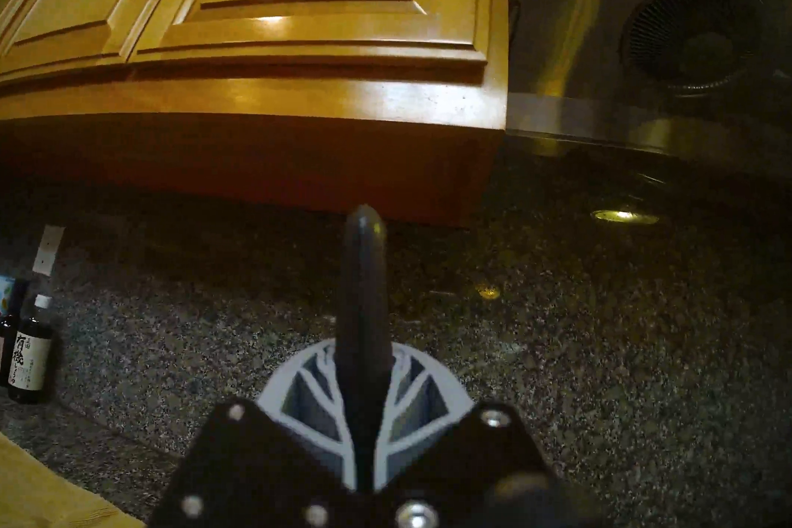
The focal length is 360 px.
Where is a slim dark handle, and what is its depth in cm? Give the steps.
Location: (361, 354)
Endpoints: (335, 350), (390, 347)
Size in pixels = √((390 - 335)² + (350 - 347)²) = 55 px
Real size ≈ 1.6 cm
Distance = focal length × real size / size in pixels = 360 × 1.6 / 55 = 10.5 cm
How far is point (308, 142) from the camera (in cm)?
40.1
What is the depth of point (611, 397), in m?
0.474
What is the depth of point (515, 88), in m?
0.540
